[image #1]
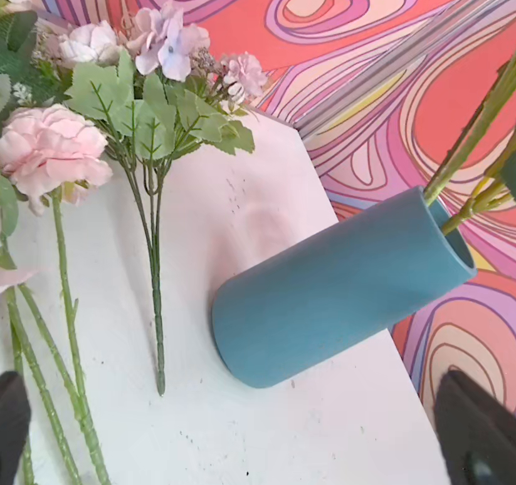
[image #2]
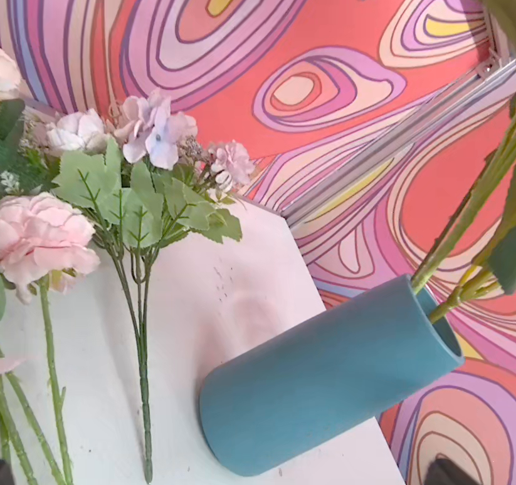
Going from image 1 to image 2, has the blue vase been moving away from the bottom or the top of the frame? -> the top
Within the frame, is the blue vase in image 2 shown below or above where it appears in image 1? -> below
